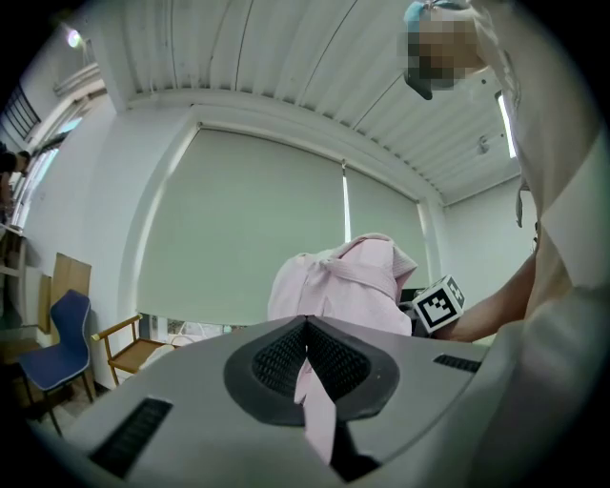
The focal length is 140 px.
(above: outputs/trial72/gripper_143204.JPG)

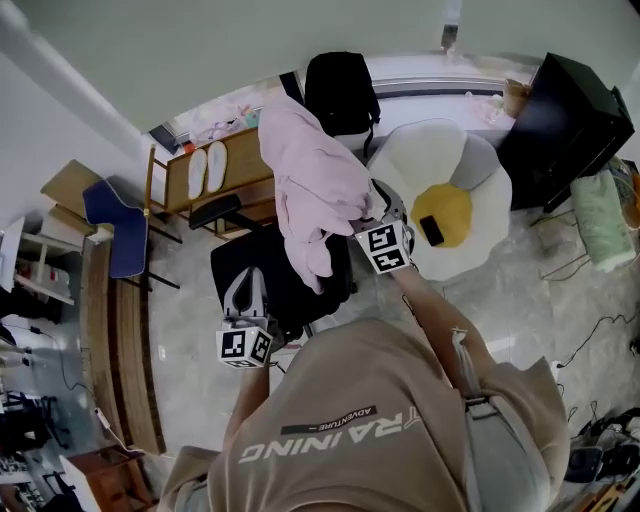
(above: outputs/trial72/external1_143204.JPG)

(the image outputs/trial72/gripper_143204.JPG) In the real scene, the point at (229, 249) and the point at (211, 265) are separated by 18.3 cm, point to point.
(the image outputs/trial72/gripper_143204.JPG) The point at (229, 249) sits 103.2 cm from the camera.
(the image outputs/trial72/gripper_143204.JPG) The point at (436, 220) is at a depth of 215.5 cm.
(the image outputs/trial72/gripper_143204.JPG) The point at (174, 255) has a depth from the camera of 86.0 cm.
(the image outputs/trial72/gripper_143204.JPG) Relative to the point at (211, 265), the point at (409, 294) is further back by 16.4 cm.
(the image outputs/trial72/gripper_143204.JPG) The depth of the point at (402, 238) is 185.8 cm.
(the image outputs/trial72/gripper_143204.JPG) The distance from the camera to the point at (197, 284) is 88.8 cm.
